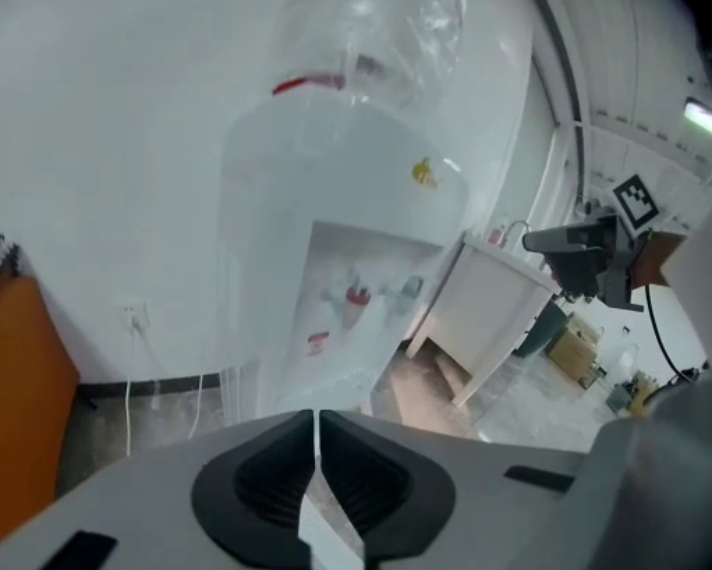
the point at [443, 311] observed depth: 117.9 centimetres
Euclidean the point at [467, 428]–the point at [446, 396]: 22.2 centimetres
the point at [492, 251] z distance from camera: 93.3 centimetres
foreground pick, the point at [446, 396] vs the point at [169, 174]: the point at [169, 174]
the point at [467, 428] range from camera: 95.0 centimetres
